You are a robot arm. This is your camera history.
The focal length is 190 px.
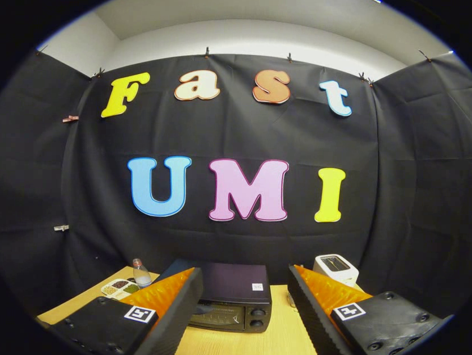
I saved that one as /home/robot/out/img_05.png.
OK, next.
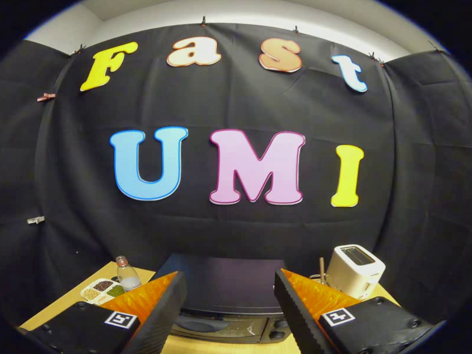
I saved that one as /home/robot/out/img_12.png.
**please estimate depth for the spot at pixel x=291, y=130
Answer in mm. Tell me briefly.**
It's about 745 millimetres away.

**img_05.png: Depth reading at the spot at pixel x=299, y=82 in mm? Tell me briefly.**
Around 933 millimetres.

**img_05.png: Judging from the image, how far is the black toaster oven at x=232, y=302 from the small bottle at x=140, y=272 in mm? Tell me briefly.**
Straight line: 342 millimetres.

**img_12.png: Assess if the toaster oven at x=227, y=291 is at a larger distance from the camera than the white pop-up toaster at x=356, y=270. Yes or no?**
No

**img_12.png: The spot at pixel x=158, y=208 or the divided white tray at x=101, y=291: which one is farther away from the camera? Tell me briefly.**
The spot at pixel x=158, y=208 is the farther one.

